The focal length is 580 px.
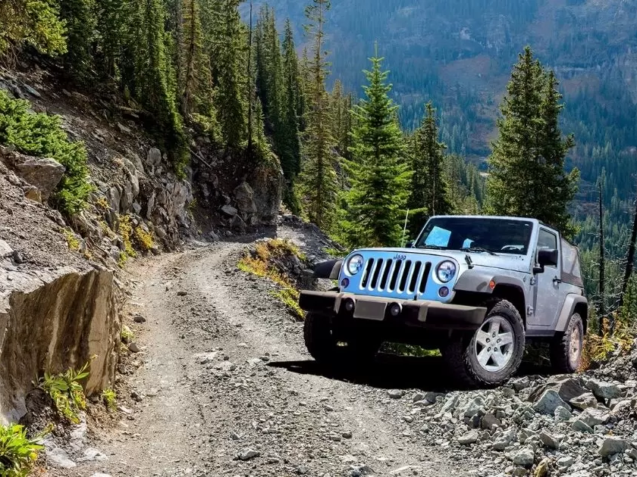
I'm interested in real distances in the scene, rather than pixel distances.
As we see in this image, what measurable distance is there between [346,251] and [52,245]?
18408 millimetres

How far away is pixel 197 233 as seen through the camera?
37701mm

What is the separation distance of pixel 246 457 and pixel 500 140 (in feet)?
86.9

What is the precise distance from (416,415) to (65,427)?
411 centimetres

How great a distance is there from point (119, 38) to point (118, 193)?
67.7ft

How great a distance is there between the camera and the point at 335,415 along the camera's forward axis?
7174 mm

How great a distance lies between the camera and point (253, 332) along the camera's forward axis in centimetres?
1264

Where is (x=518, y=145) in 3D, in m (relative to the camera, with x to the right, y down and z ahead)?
(9.62, -4.47, 27.69)

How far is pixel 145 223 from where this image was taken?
1149 inches

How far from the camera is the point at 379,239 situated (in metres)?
24.8

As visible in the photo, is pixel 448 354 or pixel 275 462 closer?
pixel 275 462

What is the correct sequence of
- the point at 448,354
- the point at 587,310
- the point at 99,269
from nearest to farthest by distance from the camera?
1. the point at 448,354
2. the point at 99,269
3. the point at 587,310

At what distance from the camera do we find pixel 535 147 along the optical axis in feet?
90.4

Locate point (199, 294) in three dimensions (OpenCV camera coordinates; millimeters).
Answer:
(-3448, 1619, 16844)

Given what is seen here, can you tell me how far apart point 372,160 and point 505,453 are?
20.3m

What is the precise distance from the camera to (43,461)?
19.2 feet

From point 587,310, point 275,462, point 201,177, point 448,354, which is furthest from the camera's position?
point 201,177

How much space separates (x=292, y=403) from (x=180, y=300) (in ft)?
30.9

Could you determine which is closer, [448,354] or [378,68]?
[448,354]

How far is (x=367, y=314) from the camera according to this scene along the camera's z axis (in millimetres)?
7231

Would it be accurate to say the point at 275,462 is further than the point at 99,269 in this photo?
No

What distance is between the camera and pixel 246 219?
44827 mm

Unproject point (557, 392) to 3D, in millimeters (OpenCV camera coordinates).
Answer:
(2682, 1729, 6442)
